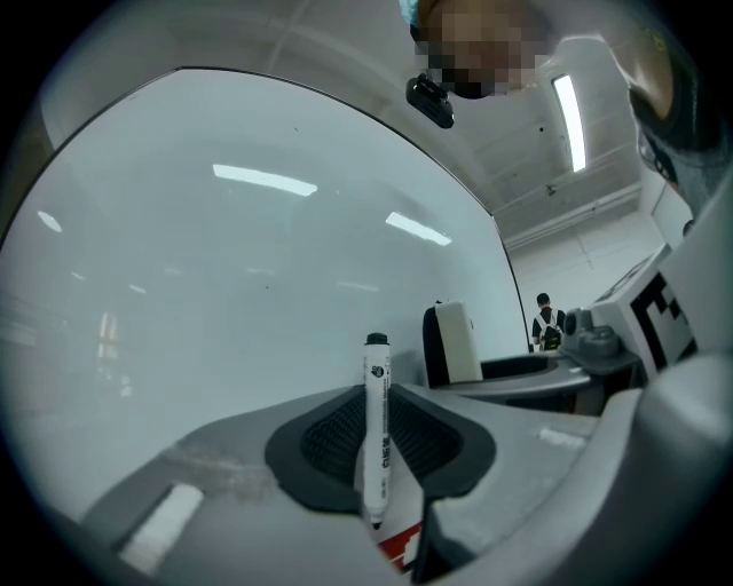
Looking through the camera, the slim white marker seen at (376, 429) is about 9.2 cm away.
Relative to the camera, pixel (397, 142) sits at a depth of 33.4 cm.
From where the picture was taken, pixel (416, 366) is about 18.5 cm away.
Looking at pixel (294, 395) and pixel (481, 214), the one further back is pixel (481, 214).
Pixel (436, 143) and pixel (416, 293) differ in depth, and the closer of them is pixel (416, 293).
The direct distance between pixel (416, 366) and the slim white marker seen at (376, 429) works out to 10.6 cm.
